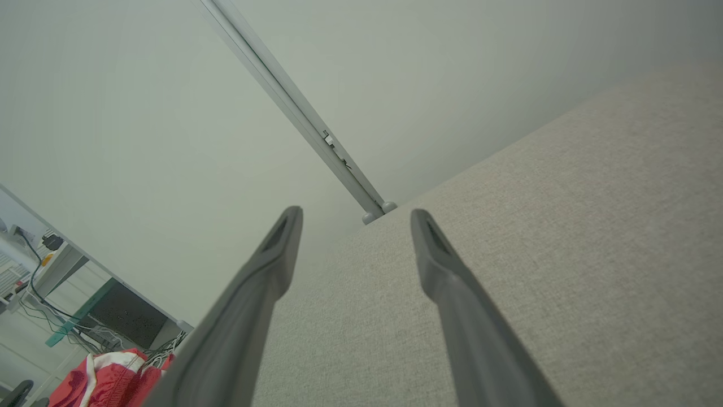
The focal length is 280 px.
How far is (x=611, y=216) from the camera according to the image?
0.213m

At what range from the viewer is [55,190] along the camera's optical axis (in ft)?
2.762

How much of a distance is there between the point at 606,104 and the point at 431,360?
37.3 cm

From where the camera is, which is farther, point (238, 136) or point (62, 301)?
point (62, 301)

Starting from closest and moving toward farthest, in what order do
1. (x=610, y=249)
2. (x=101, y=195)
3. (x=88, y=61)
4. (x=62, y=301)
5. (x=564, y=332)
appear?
(x=564, y=332) < (x=610, y=249) < (x=88, y=61) < (x=101, y=195) < (x=62, y=301)

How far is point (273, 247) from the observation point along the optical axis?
0.281 ft

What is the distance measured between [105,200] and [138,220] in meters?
0.113

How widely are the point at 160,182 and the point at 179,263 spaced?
32.2 centimetres

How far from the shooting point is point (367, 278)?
34.0 centimetres

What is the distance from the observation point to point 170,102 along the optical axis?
67.3 cm

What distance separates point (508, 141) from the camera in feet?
2.134

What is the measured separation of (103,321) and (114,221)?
136.8 cm

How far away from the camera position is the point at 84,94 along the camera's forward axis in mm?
682

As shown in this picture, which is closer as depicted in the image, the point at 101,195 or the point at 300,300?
the point at 300,300

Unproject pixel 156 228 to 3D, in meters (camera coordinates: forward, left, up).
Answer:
(0.882, 0.659, -0.093)

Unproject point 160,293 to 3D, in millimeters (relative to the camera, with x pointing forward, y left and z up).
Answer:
(1048, 771, -361)

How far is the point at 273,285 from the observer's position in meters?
0.079

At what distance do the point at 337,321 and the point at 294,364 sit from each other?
66 millimetres

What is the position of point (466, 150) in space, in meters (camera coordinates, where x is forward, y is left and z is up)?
(0.672, -0.265, 0.123)

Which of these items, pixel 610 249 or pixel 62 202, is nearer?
pixel 610 249

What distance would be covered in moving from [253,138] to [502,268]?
64.9 cm

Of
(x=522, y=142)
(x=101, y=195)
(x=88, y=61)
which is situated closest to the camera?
(x=522, y=142)

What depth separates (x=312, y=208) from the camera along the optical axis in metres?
0.795
